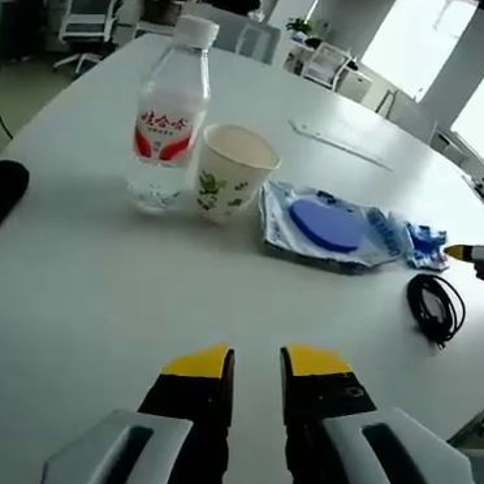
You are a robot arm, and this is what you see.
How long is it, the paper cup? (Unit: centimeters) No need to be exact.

9 centimetres

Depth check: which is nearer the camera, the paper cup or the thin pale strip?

The paper cup

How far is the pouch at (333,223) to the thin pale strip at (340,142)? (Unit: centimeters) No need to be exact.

34 centimetres

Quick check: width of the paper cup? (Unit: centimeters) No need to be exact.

6 centimetres

